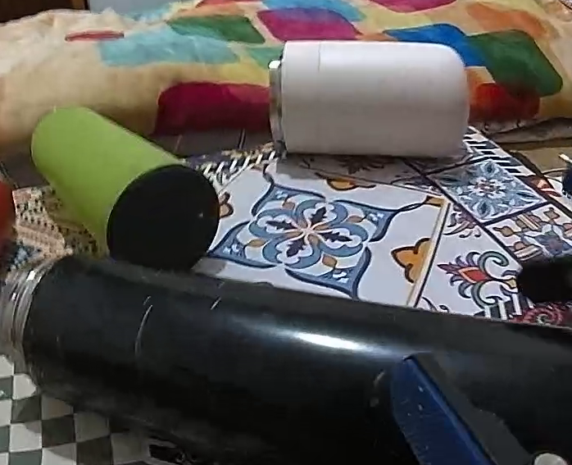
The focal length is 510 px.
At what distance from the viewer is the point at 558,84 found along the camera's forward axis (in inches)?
30.38

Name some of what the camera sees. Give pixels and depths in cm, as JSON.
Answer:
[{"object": "black cup", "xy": [288, 366], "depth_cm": 13.7}, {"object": "quilt", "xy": [264, 46], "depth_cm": 70.6}]

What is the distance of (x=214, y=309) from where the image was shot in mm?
150

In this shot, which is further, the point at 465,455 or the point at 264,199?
the point at 264,199

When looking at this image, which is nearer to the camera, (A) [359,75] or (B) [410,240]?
(B) [410,240]

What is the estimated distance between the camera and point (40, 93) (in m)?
0.513

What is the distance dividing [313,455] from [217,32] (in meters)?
0.695

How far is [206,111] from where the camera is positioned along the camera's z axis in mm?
569

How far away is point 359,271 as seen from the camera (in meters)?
0.266

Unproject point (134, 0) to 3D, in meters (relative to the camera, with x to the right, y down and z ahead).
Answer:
(-0.613, -0.996, 1.920)

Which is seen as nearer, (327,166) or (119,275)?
(119,275)

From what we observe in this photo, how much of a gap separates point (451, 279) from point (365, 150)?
0.133m

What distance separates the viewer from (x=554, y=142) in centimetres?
81.4

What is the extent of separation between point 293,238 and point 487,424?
0.692 ft

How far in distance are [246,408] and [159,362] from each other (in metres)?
0.030

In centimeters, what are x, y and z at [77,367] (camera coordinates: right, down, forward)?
(-6.7, 4.6, 15.2)

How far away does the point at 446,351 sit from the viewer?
13.4 cm

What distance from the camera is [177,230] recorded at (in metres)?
0.253
